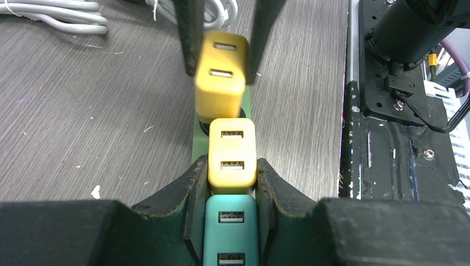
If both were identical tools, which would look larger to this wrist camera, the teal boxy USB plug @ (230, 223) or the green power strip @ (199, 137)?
the teal boxy USB plug

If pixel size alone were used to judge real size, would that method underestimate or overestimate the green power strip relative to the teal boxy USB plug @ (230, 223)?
underestimate

